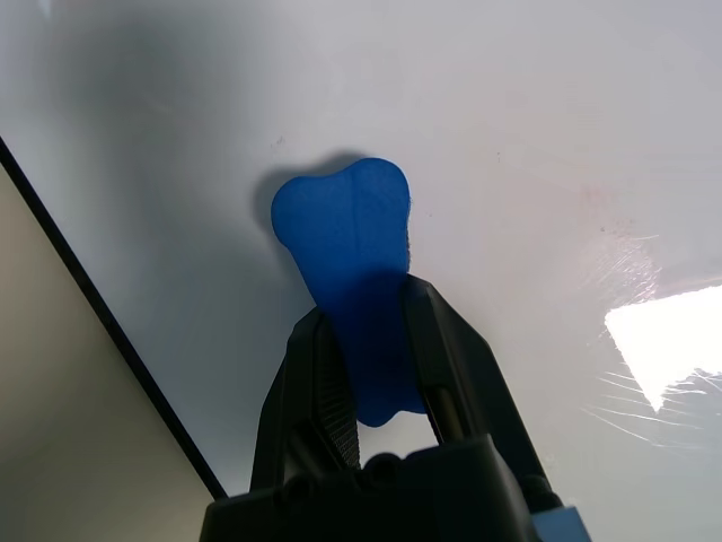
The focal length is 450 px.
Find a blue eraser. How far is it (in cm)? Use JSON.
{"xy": [342, 223], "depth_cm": 12.2}
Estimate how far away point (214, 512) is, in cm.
7.1
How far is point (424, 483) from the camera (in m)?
0.062
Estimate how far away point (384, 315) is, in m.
0.129
